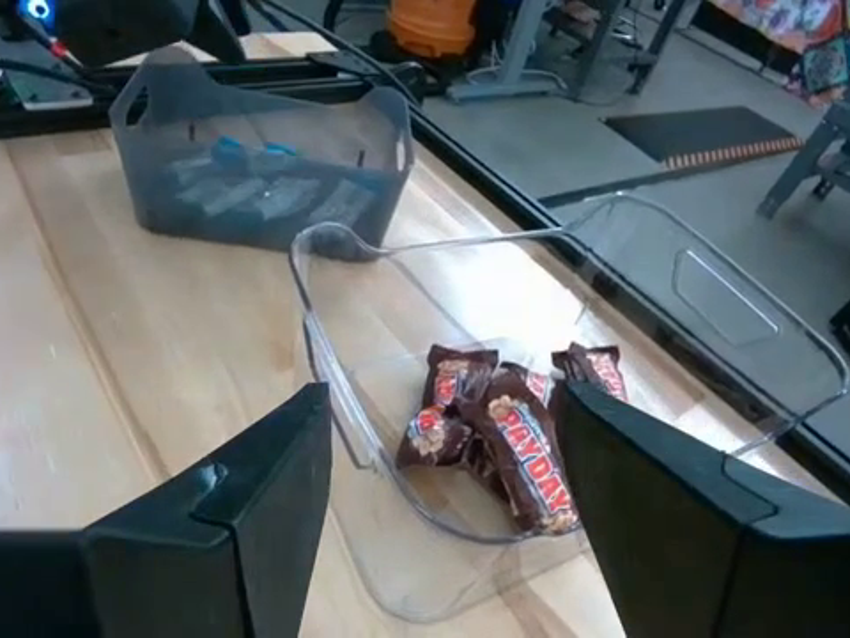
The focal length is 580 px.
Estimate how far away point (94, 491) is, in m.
0.27
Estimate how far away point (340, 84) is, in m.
0.60
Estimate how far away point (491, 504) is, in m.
0.31
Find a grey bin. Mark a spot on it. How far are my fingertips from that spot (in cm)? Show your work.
Where the fingertips would meet: at (463, 414), depth ~ 10.9 cm
Grey bin: at (254, 165), depth ~ 38.3 cm
Ahead = object depth - fingertip depth = 38.3 - 10.9 = 27.4 cm
Right of the fingertips ~ -11.2 cm
Down from the fingertips ~ -11.8 cm
Distance = sqrt(ahead**2 + right**2 + down**2) = sqrt(27.4**2 + (-11.2)**2 + (-11.8)**2) = 31.9 cm
